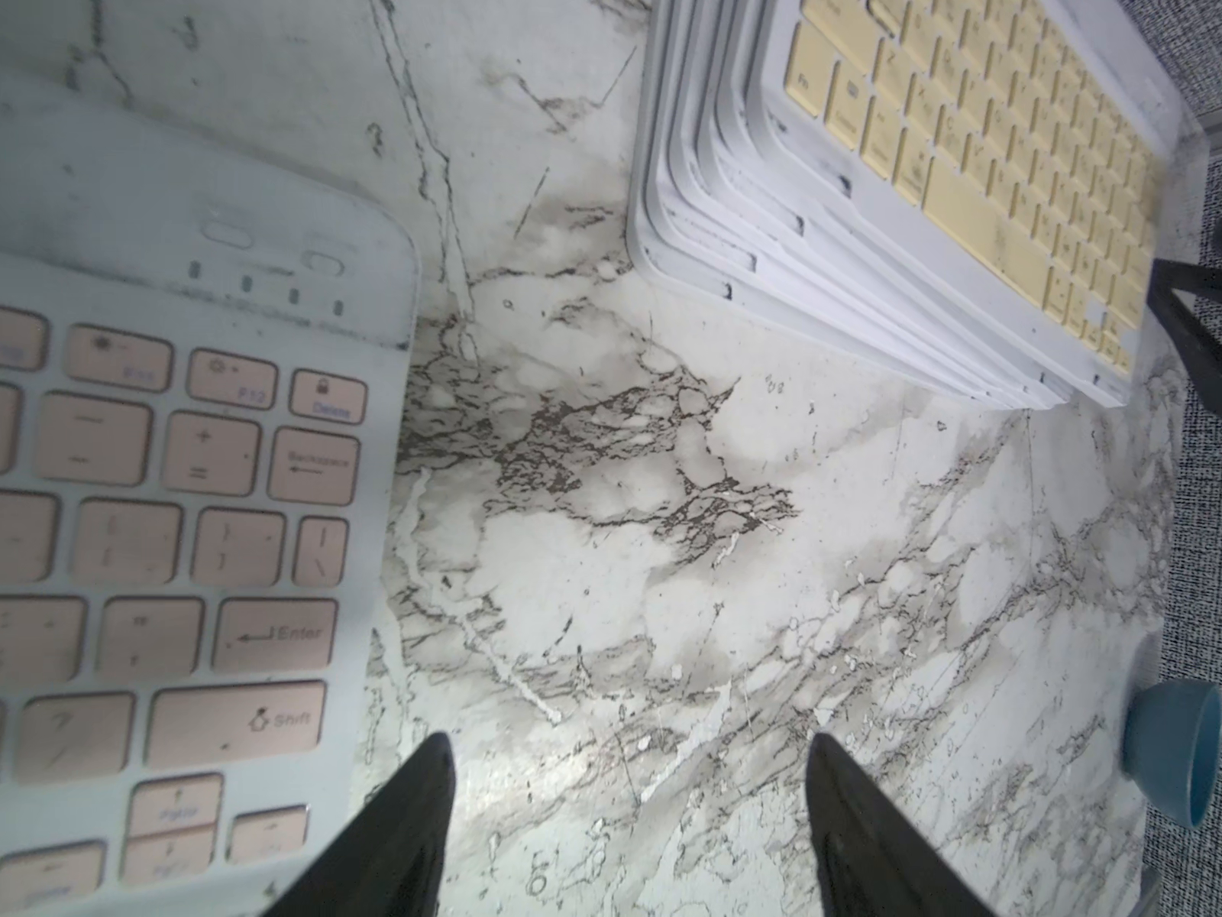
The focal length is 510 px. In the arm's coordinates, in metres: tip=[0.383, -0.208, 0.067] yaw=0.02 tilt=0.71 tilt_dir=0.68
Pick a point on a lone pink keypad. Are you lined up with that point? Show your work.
Lone pink keypad: at (109, 516)
Going straight down, the gripper lands at: (508, 653)
Gap right in the picture ≈ -0.077 m
Gap up in the picture ≈ 0.043 m
Picture right, in the arm's axes = (cos(yaw), sin(yaw)) = (cos(0.02), sin(0.02)) = (1.000, 0.020)
Picture up, in the arm's axes = (-sin(yaw), cos(yaw)) = (-0.020, 1.000)
Move = gap right * picture right + gap up * picture up = -0.077 * (1.000, 0.020) + 0.043 * (-0.020, 1.000) = (-0.078, 0.041) m
New position = tip + move = (0.383, -0.208) + (-0.078, 0.041) = (0.305, -0.167) m
Distance to move = sqrt((-0.078)^2 + 0.041^2) = 0.088 m
Lined up (within 0.02 m)? 0.088 >= 0.02, so no
